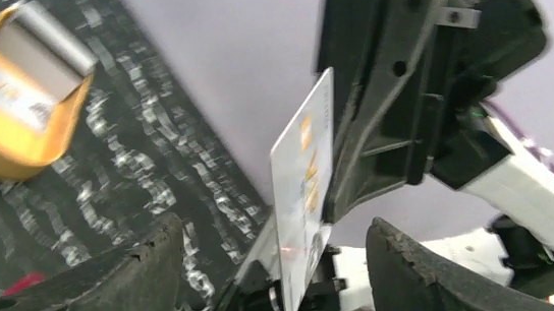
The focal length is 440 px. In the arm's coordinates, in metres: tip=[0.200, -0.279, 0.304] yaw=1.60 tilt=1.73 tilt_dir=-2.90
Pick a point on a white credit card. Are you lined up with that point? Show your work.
White credit card: at (300, 156)
Where the gripper would land, going straight down: (272, 222)
Offset right in the image ~ -0.013 m, ignoring height (the point only appears right of the landing spot because of the viewpoint)
Offset up in the image ~ 0.005 m
Image right, in the arm's axes = (cos(yaw), sin(yaw)) = (cos(1.60), sin(1.60)) = (-0.029, 1.000)
Image up, in the arm's axes = (-sin(yaw), cos(yaw)) = (-1.000, -0.029)
Move = offset right * image right + offset up * image up = -0.013 * (-0.029, 1.000) + 0.005 * (-1.000, -0.029) = (-0.005, -0.013) m
New position = tip + move = (0.200, -0.279) + (-0.005, -0.013) = (0.195, -0.292) m
Distance to move = sqrt((-0.005)**2 + (-0.013)**2) = 0.014 m
Lined up (within 0.02 m)? 0.014 < 0.02, so yes
